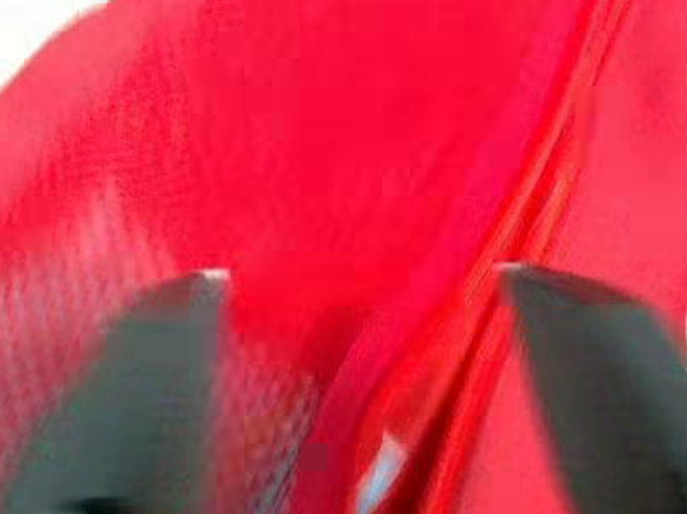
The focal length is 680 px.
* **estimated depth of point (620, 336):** 7.7 centimetres
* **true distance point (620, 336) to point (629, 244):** 9.5 centimetres
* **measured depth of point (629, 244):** 16.3 centimetres
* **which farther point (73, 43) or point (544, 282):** Point (73, 43)
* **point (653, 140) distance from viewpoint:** 17.9 centimetres
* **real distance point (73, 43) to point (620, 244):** 15.4 centimetres
